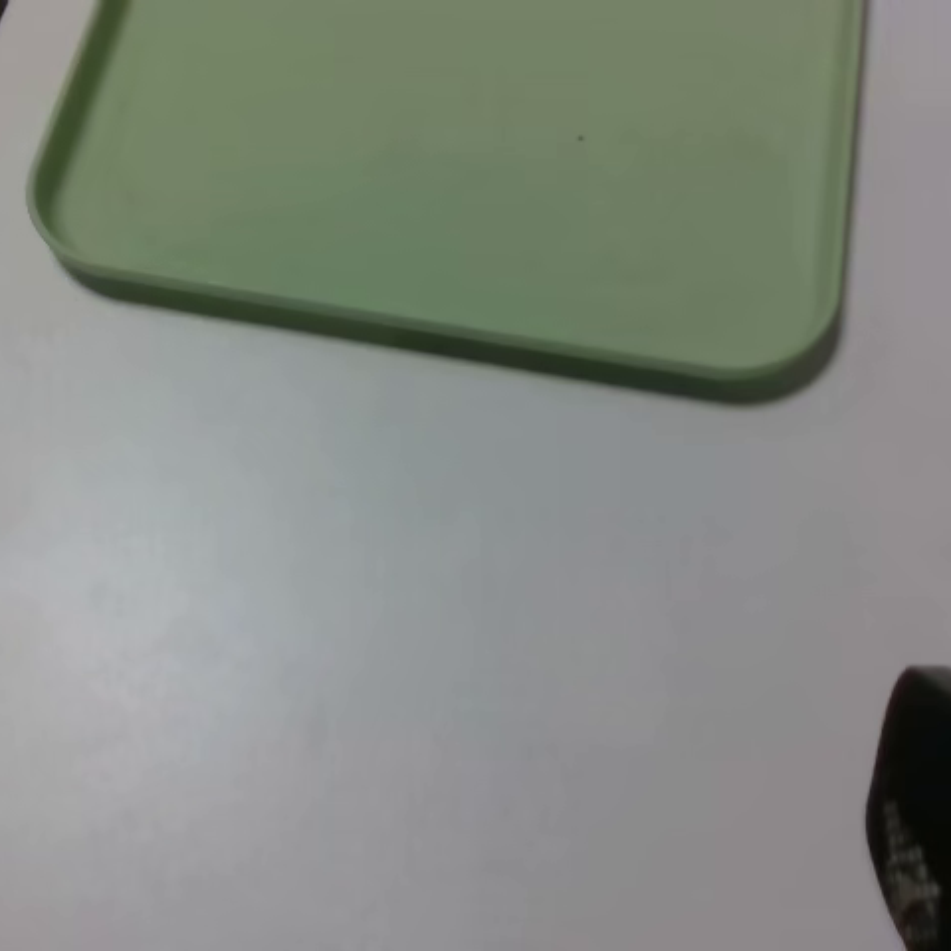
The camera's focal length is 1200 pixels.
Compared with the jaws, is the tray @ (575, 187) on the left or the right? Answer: right
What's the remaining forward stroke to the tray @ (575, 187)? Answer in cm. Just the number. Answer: 30.2
